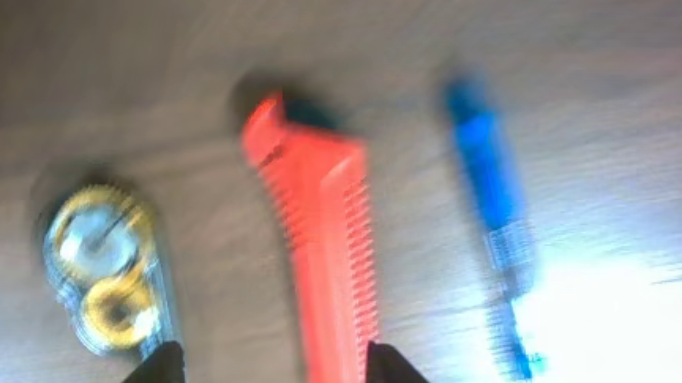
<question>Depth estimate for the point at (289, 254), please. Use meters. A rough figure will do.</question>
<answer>0.20 m</answer>
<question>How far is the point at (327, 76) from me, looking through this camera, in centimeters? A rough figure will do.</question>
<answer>19 cm</answer>
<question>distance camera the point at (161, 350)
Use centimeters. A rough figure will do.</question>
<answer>8 cm</answer>
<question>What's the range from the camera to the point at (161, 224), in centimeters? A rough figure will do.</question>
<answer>20 cm</answer>
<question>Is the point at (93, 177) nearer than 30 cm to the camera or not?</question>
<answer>Yes</answer>
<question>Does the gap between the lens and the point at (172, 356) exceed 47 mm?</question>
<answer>Yes</answer>
